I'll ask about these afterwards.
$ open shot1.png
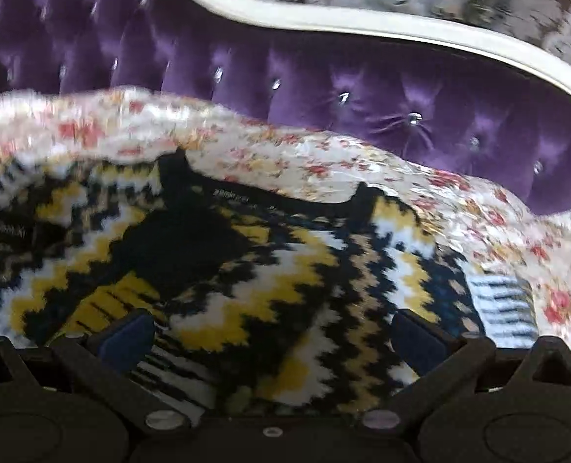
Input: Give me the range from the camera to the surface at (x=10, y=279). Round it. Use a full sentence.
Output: Looking through the camera, the surface at (x=10, y=279) is about 16 centimeters away.
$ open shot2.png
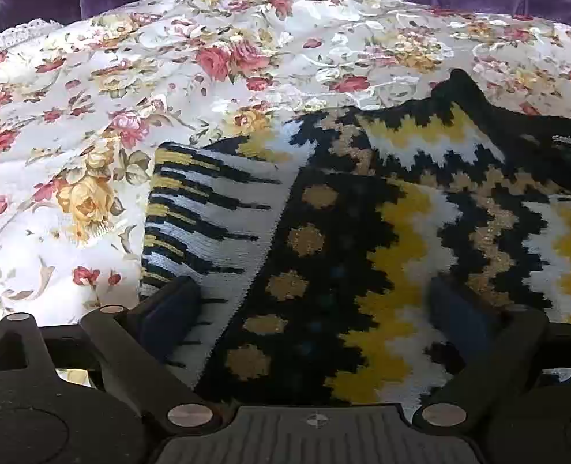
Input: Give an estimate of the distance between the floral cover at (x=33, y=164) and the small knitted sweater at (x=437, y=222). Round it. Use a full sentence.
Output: A straight line from the floral cover at (x=33, y=164) to the small knitted sweater at (x=437, y=222) would be 20 centimeters long.
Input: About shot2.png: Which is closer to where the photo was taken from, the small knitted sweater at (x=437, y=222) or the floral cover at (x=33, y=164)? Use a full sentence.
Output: Measured from the camera, the closer of the small knitted sweater at (x=437, y=222) and the floral cover at (x=33, y=164) is the small knitted sweater.
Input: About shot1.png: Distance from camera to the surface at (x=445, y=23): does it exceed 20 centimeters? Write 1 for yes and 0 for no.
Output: 1
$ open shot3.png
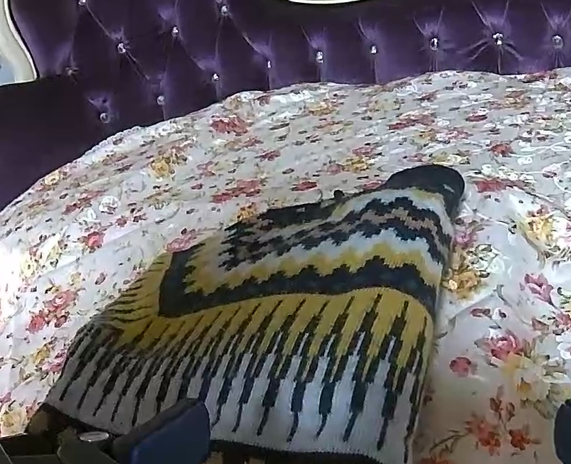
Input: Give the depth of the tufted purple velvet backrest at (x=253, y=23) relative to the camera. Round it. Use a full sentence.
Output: The distance between the lens and the tufted purple velvet backrest at (x=253, y=23) is 85 centimeters.
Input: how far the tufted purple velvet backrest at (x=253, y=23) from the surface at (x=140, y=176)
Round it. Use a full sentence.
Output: A string stretched from the tufted purple velvet backrest at (x=253, y=23) to the surface at (x=140, y=176) would measure 40 centimeters.
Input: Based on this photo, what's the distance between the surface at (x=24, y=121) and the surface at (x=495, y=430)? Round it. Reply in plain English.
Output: Straight-line distance, the surface at (x=24, y=121) to the surface at (x=495, y=430): 85 centimeters.
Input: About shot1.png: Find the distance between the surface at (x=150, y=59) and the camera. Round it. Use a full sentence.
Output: Seen from the camera, the surface at (x=150, y=59) lies at a depth of 50 centimeters.
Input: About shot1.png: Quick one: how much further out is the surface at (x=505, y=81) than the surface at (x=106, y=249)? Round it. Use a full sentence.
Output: Along the optical axis, the surface at (x=505, y=81) is offset behind the surface at (x=106, y=249) by 18 centimeters.
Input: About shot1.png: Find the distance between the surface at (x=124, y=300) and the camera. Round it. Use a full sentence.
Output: The surface at (x=124, y=300) sits 17 centimeters from the camera.
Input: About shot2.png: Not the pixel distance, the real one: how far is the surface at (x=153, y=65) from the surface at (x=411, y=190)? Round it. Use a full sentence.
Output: A string stretched from the surface at (x=153, y=65) to the surface at (x=411, y=190) would measure 20 centimeters.
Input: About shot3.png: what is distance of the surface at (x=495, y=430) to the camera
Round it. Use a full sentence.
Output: The distance from the camera to the surface at (x=495, y=430) is 20 centimeters.
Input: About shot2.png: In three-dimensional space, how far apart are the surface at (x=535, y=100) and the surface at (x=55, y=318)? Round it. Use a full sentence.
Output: A straight line from the surface at (x=535, y=100) to the surface at (x=55, y=318) would be 29 centimeters long.
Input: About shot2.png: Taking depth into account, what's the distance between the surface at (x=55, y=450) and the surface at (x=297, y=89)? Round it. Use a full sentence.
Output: The segment joining the surface at (x=55, y=450) and the surface at (x=297, y=89) has a length of 22 centimeters.
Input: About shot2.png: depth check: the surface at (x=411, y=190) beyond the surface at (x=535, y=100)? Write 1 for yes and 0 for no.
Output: 0
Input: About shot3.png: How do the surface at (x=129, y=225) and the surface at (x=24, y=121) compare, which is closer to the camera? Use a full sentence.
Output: Of the surface at (x=129, y=225) and the surface at (x=24, y=121), the camera is closer to the surface at (x=129, y=225).
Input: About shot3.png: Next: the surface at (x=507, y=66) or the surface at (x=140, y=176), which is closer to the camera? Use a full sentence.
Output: Of the two, the surface at (x=507, y=66) and the surface at (x=140, y=176), the one nearest the camera is the surface at (x=140, y=176).
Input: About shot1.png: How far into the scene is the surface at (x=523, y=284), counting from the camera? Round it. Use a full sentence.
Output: Measured from the camera, the surface at (x=523, y=284) is 22 centimeters away.
